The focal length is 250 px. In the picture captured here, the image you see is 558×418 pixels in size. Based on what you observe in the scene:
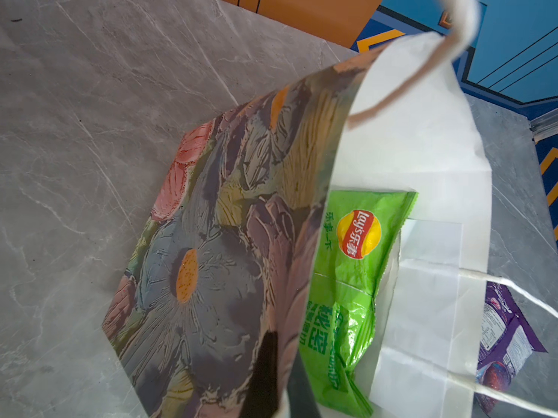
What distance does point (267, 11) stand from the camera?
0.469 m

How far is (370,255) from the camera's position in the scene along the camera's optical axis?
201 millimetres

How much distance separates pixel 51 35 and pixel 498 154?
2.813 feet

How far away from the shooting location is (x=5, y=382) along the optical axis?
25.7cm

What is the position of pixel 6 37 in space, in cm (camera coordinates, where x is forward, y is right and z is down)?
(32.1, -35.0, -20.7)

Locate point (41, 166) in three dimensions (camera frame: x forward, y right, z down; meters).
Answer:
(0.303, -0.286, -0.048)

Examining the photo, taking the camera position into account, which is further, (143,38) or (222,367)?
(143,38)

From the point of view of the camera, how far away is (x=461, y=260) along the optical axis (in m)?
0.198

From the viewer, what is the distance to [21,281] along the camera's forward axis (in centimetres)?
27.6

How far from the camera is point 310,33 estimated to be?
1.641 ft

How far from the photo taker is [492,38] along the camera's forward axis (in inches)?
18.94

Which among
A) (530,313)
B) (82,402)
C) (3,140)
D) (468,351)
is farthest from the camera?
(530,313)

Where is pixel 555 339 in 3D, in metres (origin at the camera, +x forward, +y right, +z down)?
(0.505, 0.550, 0.242)

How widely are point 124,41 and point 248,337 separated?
0.439 meters

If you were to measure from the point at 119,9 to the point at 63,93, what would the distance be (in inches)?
6.05

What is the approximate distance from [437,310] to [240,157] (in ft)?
0.607

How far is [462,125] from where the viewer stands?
0.508ft

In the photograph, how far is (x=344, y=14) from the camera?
461 mm

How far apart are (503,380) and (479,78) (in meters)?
0.574

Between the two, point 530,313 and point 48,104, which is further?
point 530,313

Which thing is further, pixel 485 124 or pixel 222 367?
pixel 485 124

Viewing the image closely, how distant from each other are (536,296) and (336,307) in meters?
0.585

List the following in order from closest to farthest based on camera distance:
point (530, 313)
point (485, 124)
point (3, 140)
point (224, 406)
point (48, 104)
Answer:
1. point (224, 406)
2. point (3, 140)
3. point (48, 104)
4. point (530, 313)
5. point (485, 124)
